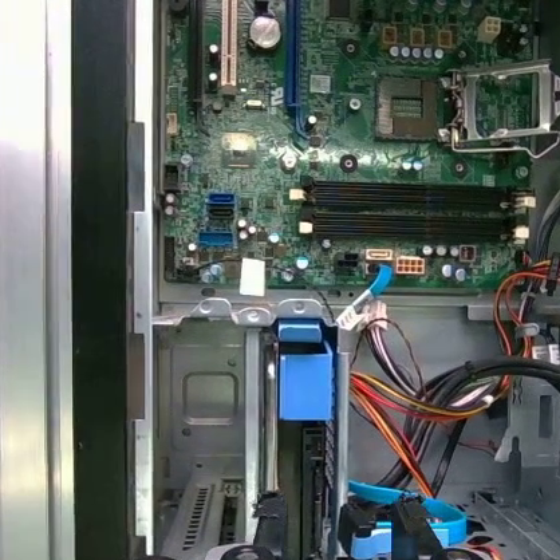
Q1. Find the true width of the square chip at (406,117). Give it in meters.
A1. 0.040 m.

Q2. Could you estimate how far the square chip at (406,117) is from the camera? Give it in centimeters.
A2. 35.0 cm.

